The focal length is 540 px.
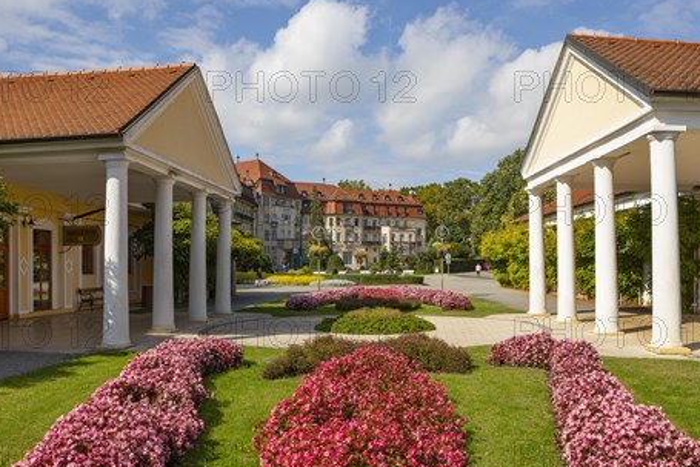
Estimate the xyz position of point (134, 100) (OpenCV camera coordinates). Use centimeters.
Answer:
(-548, -337, 1390)

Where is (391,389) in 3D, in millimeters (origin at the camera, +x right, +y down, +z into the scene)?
(529, 1989, 6765)

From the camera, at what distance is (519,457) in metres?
5.80

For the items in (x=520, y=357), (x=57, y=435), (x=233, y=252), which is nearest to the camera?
(x=57, y=435)

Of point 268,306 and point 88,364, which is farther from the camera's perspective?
point 268,306

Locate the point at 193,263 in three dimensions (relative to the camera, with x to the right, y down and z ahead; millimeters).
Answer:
(-5183, 1006, 17825)

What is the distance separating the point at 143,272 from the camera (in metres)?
27.3

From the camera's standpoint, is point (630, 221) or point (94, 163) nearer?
point (94, 163)

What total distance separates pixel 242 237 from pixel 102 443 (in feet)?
96.5

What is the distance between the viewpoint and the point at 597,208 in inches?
538

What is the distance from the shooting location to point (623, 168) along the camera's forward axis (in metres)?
17.6

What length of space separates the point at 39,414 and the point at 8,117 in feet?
31.9

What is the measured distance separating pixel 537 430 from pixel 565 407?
19.5 inches

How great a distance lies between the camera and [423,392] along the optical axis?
667 cm

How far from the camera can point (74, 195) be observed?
20436 mm

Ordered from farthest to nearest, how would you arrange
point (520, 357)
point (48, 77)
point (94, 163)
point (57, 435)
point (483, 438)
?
point (48, 77)
point (94, 163)
point (520, 357)
point (483, 438)
point (57, 435)

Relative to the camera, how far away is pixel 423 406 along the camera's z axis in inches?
246

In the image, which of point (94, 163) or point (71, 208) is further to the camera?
point (71, 208)

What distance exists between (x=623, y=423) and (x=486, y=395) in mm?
2715

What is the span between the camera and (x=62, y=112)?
13.6 metres

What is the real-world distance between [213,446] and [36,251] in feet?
52.6

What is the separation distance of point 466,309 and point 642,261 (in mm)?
6533

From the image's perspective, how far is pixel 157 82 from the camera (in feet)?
50.1
